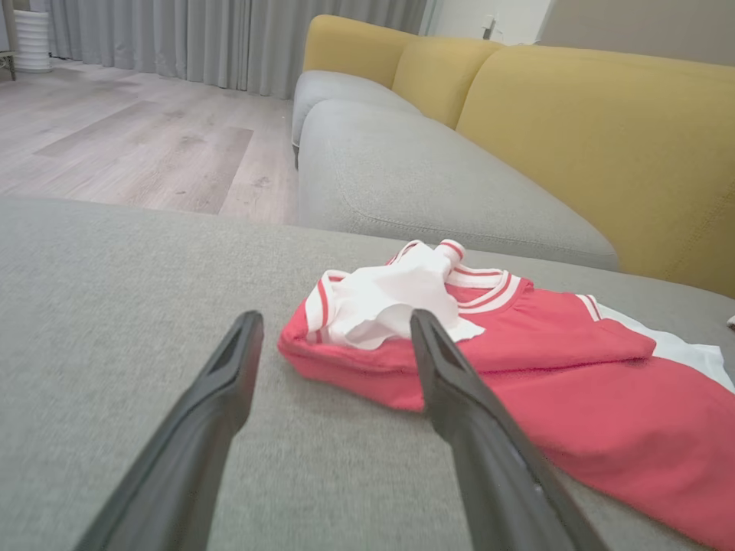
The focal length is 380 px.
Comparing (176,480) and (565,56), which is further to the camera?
(565,56)

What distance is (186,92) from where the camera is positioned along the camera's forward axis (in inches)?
106.84

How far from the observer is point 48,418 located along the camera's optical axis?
0.16m

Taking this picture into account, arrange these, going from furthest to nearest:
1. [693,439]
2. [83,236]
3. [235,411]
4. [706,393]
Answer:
[83,236] → [706,393] → [693,439] → [235,411]

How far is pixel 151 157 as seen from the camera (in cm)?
147.2

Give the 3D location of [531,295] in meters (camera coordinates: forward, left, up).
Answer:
(0.361, -0.153, -0.019)

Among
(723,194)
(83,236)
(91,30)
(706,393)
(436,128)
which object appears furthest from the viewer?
(91,30)

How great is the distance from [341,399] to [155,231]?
0.803ft

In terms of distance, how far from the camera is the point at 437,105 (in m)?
1.79

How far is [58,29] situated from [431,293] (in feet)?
13.59

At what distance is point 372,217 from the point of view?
59.2 cm

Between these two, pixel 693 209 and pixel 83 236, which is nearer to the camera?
pixel 83 236

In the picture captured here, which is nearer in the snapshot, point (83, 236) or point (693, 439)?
point (693, 439)

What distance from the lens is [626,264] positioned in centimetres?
76.7

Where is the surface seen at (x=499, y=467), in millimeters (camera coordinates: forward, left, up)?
(63, -22, -32)

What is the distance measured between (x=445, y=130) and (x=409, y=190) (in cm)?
75.2

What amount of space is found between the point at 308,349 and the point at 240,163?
5.362ft

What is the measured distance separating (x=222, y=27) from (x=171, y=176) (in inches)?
93.85

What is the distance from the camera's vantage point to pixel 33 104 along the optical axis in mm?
1746

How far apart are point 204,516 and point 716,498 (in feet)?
0.86

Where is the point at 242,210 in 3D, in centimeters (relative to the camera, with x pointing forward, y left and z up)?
(124.8, 42.3, 22.3)

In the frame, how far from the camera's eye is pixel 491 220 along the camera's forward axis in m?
0.65

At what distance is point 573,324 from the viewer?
1.039 feet
